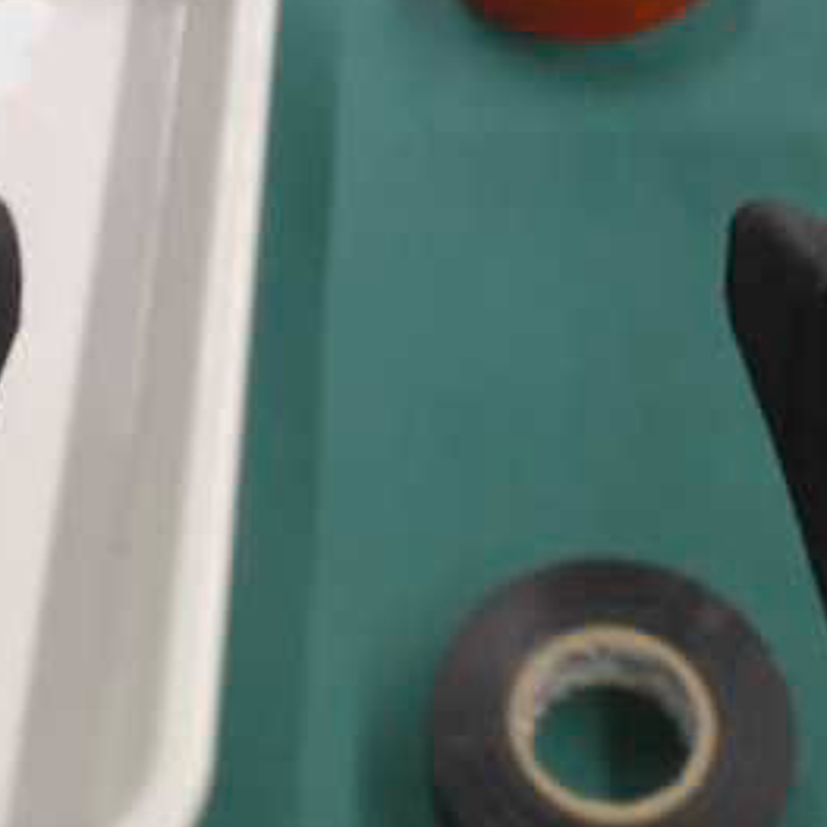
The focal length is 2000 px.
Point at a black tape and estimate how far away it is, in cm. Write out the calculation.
Location: (589, 621)
Endpoints: (431, 704), (786, 698)
Span in pixels = sqrt((786 - 431)^2 + (704 - 698)^2) = 355 px
True span ≈ 6.5 cm
Distance = focal length * true span / span in pixels = 2000 * 6.5 / 355 = 36.6 cm
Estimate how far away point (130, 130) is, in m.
0.483
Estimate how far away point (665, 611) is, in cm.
38.0
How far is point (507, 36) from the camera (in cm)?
50.1
